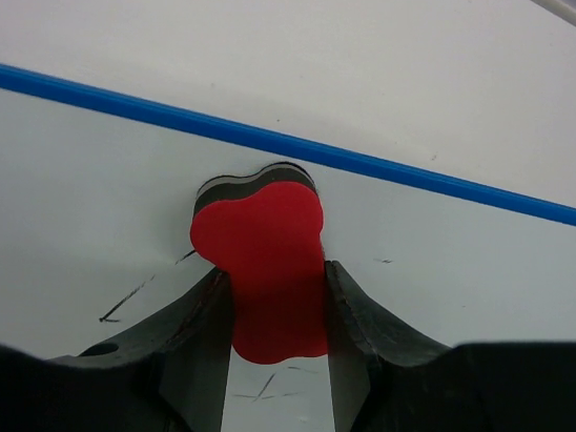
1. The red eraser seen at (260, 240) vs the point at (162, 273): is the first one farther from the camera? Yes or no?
No
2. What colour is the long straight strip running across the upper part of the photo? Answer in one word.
Blue
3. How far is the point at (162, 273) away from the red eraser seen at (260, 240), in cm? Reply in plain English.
I get 5.4 centimetres.
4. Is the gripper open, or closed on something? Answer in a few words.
Closed on an object
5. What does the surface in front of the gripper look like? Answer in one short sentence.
It is a smooth, whitish surface with some dark marks on it.
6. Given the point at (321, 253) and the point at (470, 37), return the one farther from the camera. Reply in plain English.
The point at (470, 37) is further.
